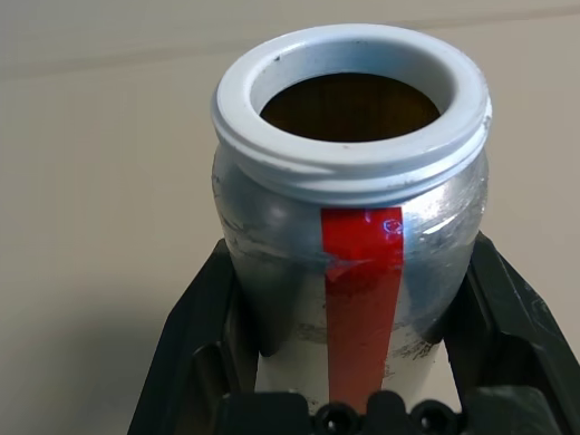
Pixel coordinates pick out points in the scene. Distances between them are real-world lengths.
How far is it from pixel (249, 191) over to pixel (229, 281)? approximately 2.7 centimetres
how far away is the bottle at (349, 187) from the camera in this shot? approximately 6.4 centimetres
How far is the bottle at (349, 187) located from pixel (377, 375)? approximately 4.8 centimetres
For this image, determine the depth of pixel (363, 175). approximately 6.3 centimetres
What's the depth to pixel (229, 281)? approximately 9.1 centimetres
